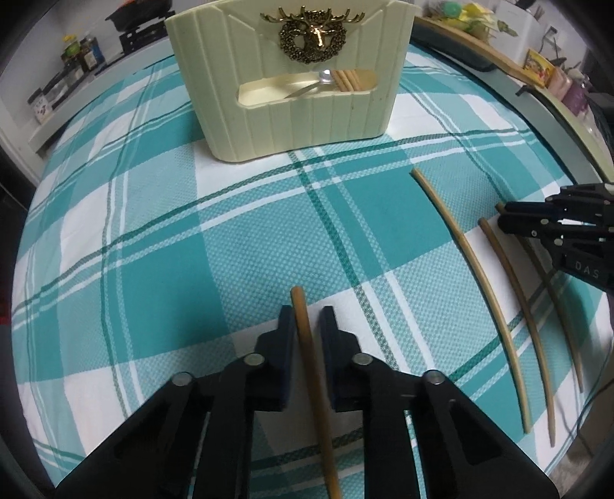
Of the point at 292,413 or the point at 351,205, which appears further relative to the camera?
the point at 351,205

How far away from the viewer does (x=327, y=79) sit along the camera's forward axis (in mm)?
210

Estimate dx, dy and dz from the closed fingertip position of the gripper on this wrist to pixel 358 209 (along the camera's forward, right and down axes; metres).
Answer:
(0.020, 0.035, -0.064)

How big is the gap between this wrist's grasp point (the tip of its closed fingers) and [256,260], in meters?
0.042

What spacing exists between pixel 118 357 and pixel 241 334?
0.310 ft

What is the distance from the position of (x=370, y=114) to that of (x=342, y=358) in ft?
0.548

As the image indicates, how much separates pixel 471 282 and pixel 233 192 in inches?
6.83

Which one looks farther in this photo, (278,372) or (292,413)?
(292,413)

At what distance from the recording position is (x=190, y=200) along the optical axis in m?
0.157

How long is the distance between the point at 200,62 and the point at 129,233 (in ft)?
0.435

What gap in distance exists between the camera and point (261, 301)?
0.127 meters

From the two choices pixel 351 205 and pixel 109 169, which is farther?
pixel 109 169

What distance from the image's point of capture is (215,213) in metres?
0.151

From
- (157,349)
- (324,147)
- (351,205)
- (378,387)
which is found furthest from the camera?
(324,147)

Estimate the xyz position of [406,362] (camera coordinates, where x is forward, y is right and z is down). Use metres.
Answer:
(0.111, 0.055, 0.059)

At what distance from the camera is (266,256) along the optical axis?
0.451 ft

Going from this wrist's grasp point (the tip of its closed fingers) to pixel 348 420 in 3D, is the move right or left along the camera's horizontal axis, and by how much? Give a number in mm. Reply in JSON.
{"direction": "right", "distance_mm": 23}

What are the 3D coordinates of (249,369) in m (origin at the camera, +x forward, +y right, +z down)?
(0.074, -0.019, 0.040)

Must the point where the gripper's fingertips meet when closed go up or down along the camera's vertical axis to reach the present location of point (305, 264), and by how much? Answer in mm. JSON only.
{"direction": "up", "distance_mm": 29}

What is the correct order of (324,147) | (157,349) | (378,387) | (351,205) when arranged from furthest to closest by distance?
(324,147), (351,205), (157,349), (378,387)

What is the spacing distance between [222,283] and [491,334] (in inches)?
6.88

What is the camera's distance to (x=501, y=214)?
14.5cm

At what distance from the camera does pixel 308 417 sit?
10.1 cm

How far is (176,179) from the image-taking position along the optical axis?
0.166m

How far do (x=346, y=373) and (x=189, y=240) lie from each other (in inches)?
4.88

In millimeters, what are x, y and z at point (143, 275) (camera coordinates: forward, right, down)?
(133, -109, 14)

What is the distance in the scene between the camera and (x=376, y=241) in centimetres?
14.1
